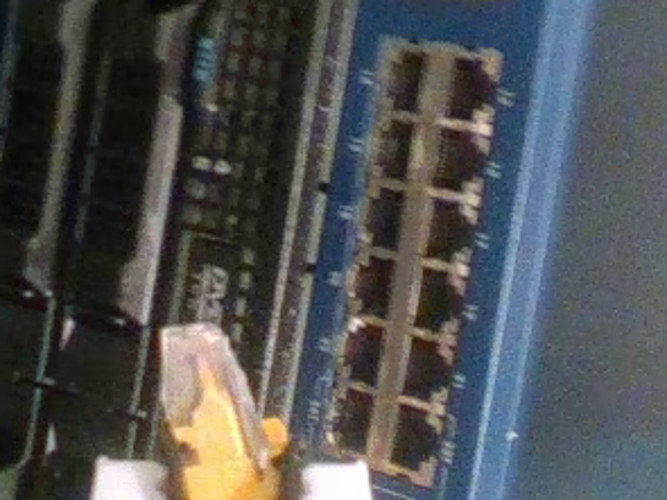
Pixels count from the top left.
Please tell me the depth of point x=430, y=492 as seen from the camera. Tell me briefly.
Approximately 272 millimetres.
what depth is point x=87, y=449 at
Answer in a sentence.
That's 300 millimetres.
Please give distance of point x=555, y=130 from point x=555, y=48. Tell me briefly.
Around 16 millimetres.
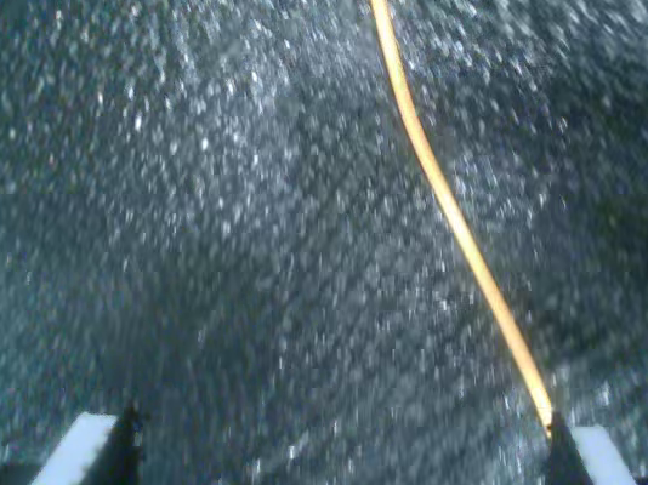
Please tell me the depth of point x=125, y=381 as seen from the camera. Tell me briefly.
Approximately 306 millimetres.
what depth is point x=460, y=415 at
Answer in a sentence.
That's 295 millimetres.
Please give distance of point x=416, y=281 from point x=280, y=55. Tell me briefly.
Around 106 millimetres.
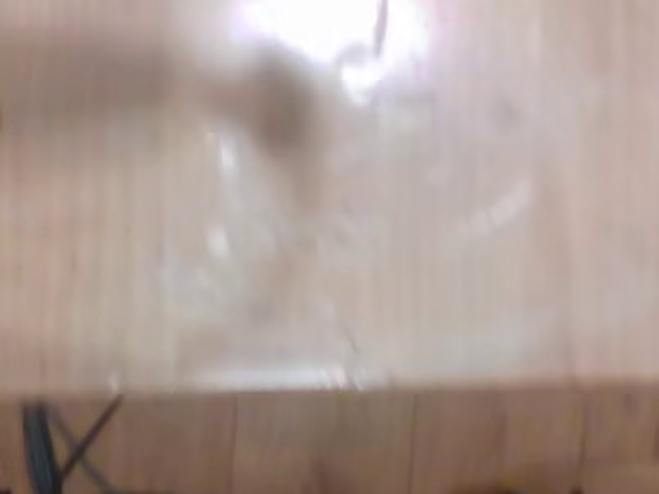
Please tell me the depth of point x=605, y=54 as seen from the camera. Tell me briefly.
Approximately 242 millimetres.
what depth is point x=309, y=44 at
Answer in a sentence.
That's 224 millimetres.
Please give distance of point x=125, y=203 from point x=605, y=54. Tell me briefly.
Around 119 millimetres.
